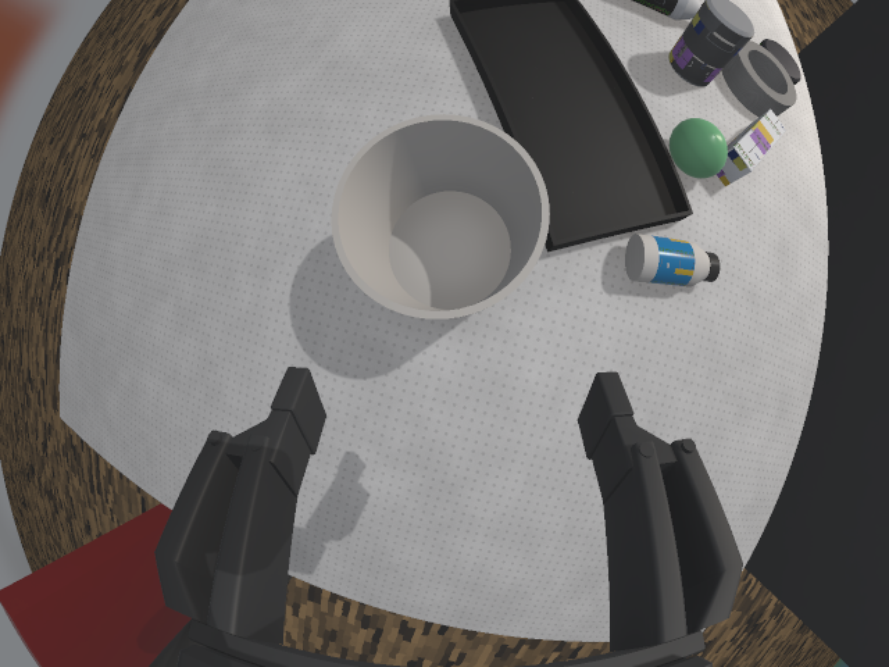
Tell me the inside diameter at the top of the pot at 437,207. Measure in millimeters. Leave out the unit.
130

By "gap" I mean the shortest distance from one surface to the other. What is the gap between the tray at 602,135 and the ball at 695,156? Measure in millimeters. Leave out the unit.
6

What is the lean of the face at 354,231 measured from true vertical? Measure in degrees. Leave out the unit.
3

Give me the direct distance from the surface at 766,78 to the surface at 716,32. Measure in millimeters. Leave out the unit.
202

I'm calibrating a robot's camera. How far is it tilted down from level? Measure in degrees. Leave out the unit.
86

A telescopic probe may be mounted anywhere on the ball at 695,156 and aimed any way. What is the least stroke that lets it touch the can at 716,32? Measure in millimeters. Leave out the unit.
94

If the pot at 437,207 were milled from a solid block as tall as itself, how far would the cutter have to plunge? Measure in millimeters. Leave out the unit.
117

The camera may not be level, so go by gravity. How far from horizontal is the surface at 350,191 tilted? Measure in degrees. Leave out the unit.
87

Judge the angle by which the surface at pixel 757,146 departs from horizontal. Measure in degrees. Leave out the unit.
0

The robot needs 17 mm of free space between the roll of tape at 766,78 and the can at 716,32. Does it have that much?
Yes

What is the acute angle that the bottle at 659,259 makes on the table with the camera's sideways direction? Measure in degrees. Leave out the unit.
2

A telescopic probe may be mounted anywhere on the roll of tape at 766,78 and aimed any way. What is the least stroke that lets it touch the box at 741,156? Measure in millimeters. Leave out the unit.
32

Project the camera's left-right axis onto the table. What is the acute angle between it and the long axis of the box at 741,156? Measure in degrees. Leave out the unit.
39

